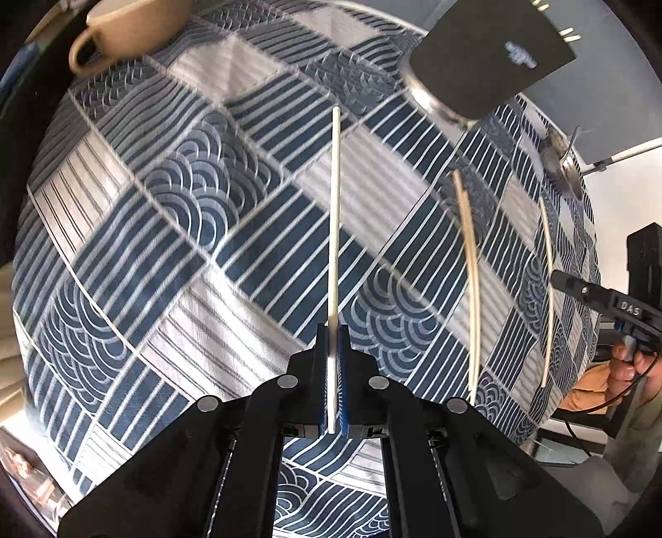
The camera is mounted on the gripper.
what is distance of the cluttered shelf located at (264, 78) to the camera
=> This image doesn't seem to have a cluttered shelf in it.
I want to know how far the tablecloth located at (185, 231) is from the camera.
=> Roughly 11.3 cm
